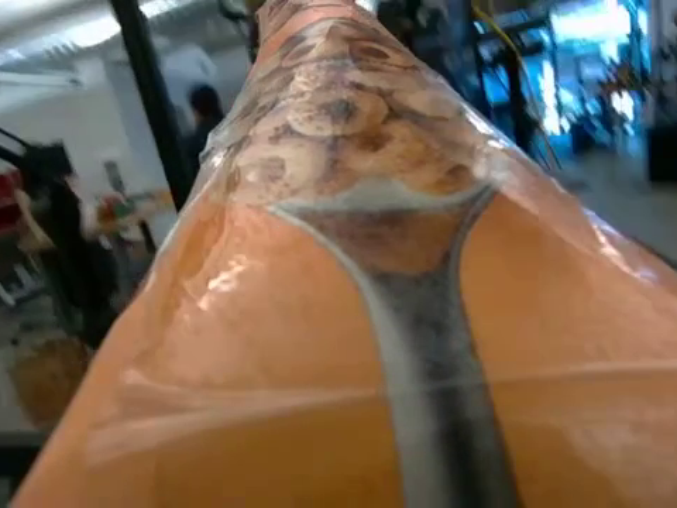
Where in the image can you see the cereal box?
(364, 282)

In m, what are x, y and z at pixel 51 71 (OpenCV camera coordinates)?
(-2.614, -1.664, 4.134)

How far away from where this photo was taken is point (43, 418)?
2.690m

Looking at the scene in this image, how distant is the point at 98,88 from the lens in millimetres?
4199

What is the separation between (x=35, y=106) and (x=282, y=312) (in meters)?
5.194

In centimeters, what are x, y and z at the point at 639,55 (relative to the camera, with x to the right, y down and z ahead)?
(256.0, -168.5, 390.1)

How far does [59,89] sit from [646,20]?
515.5cm

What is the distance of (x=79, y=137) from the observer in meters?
4.272

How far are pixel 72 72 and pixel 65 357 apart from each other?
2835mm

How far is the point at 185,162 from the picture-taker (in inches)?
29.17

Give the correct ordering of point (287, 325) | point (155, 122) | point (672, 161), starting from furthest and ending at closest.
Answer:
1. point (672, 161)
2. point (155, 122)
3. point (287, 325)

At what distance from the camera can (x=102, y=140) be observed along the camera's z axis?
14.046ft

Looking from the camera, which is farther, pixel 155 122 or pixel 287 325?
pixel 155 122

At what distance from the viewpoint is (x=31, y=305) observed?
11.726 feet

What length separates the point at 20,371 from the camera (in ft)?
8.755

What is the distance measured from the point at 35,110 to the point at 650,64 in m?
5.473

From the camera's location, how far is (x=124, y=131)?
430.6cm
